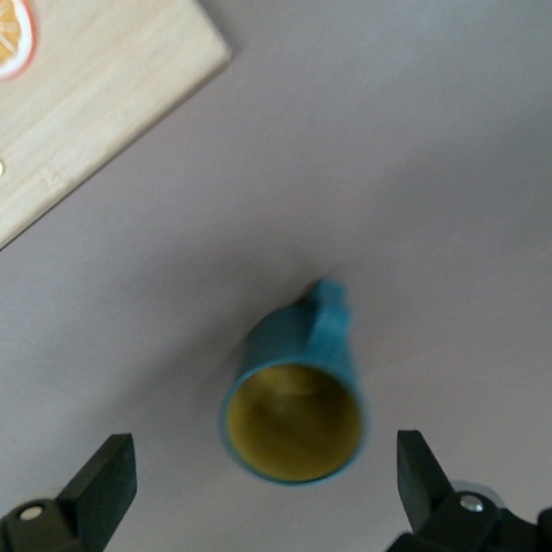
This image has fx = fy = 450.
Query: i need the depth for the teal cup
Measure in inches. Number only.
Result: 12.9
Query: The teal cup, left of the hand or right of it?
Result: right
